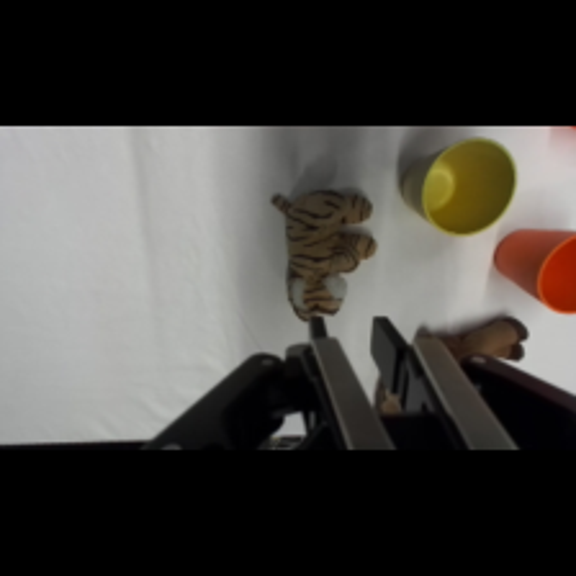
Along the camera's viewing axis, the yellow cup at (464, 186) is 32.9 cm out.
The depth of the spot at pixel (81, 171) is 33.3 cm.
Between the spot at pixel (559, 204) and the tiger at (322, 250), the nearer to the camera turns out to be the tiger at (322, 250).
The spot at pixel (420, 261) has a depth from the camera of 37.2 cm.
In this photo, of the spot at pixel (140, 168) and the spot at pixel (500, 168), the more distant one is the spot at pixel (140, 168).
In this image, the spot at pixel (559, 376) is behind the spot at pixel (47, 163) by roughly 9.6 cm.
